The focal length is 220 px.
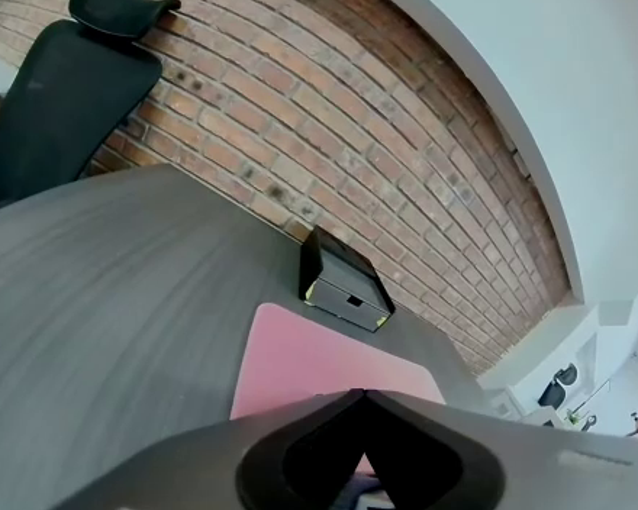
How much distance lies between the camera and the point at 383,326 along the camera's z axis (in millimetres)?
524

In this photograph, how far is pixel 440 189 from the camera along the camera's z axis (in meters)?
0.598

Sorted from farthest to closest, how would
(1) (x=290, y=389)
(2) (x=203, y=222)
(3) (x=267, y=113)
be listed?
(3) (x=267, y=113) → (2) (x=203, y=222) → (1) (x=290, y=389)

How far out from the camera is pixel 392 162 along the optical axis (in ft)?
1.883

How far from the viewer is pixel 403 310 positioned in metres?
0.734

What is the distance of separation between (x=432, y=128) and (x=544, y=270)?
893 millimetres

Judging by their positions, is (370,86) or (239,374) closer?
(239,374)

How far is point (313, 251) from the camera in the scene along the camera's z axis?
49.0 cm

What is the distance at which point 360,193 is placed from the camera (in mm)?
608

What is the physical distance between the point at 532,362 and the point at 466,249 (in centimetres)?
92.9

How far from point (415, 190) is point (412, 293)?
1.220 feet

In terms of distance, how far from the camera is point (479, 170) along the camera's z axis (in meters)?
0.569

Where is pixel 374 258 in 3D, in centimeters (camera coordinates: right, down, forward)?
(17.8, 0.9, 68.6)

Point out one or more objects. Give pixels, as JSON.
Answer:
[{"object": "bench", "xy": [68, 312]}]

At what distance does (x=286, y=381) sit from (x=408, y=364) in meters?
0.324

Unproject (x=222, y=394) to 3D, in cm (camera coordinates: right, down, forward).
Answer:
(-10.0, 13.2, 18.5)

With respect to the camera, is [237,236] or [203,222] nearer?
[203,222]

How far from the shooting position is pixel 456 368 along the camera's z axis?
22.43 inches
